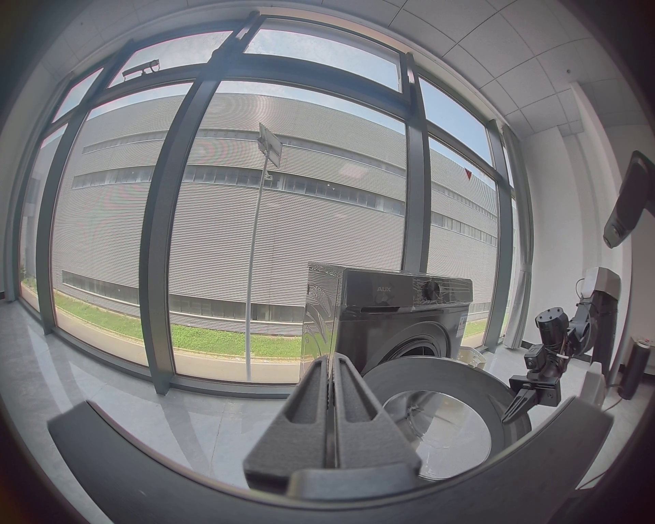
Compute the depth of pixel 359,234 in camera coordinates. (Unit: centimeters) 106.9 centimeters
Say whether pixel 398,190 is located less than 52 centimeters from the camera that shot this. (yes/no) no
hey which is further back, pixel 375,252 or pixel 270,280 pixel 375,252
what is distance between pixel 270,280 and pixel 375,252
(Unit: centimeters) 65.7 centimeters
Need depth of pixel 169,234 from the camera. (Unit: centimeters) 75.6 centimeters
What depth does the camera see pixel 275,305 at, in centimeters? 94.8 centimeters
